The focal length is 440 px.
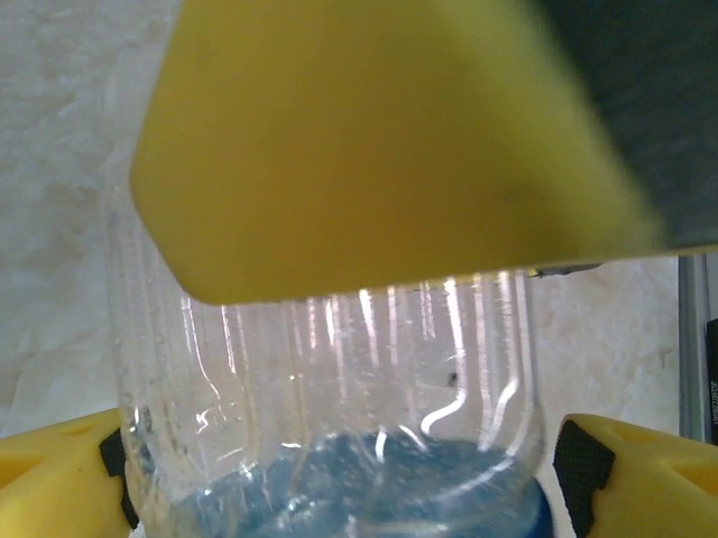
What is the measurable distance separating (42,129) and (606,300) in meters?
0.505

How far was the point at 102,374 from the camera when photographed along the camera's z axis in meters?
0.263

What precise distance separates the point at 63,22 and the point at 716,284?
69.2 centimetres

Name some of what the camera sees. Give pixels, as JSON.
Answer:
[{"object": "blue label", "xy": [370, 488]}]

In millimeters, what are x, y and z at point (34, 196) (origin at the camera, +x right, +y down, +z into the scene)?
(-220, -53, 302)

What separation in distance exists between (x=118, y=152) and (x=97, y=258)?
0.311 feet

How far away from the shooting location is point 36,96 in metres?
0.341

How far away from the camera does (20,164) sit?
1.019ft

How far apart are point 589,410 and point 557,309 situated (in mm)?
89

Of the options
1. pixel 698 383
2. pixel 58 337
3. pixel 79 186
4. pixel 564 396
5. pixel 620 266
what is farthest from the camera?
pixel 620 266

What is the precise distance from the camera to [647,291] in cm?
44.6

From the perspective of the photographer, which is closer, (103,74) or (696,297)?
(103,74)

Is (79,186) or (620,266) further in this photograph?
(620,266)

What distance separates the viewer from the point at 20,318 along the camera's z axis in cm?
26.3

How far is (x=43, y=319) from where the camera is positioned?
267mm

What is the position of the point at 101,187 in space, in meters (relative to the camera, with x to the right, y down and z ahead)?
(-0.183, -0.062, 0.321)

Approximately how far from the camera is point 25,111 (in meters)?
0.332

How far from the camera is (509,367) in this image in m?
0.348
